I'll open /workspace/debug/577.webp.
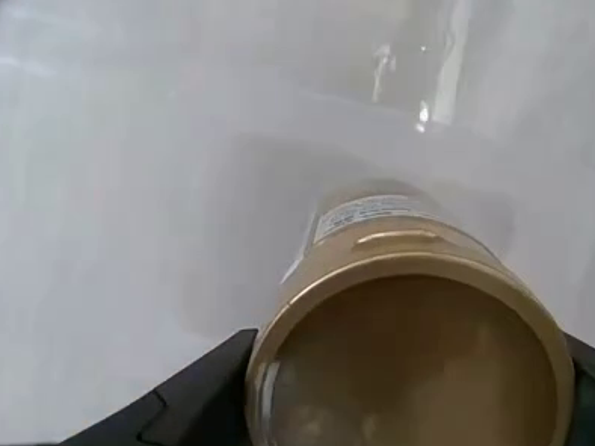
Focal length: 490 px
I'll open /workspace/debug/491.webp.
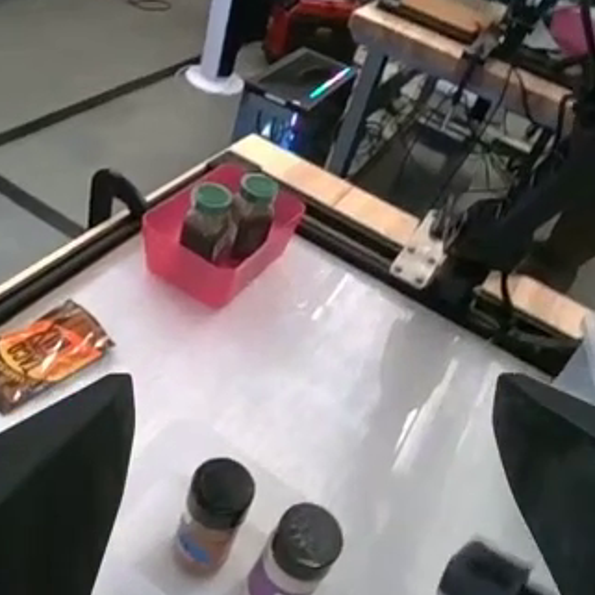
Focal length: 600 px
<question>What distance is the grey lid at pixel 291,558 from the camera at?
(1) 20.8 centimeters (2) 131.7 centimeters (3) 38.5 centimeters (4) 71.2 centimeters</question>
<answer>3</answer>
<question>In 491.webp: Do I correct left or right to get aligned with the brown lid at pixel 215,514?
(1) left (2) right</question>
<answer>1</answer>
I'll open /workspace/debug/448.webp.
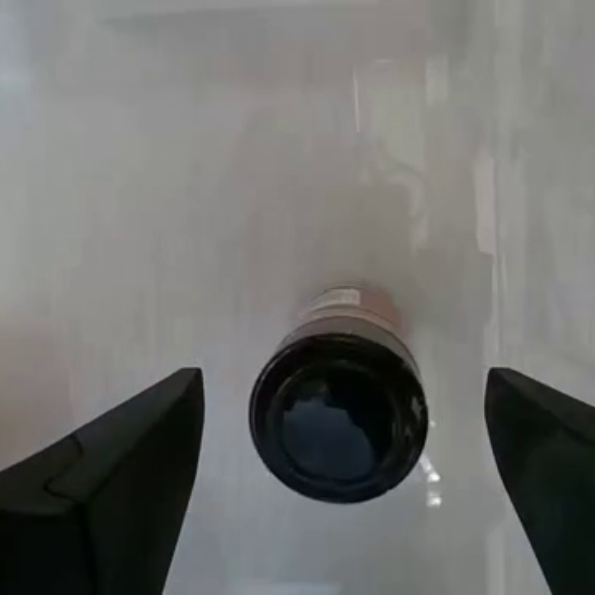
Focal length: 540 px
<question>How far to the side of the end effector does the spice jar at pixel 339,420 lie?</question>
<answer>Left 0.1 centimeters.</answer>
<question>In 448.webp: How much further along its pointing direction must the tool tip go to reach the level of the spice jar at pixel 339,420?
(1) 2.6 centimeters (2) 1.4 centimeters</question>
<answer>2</answer>
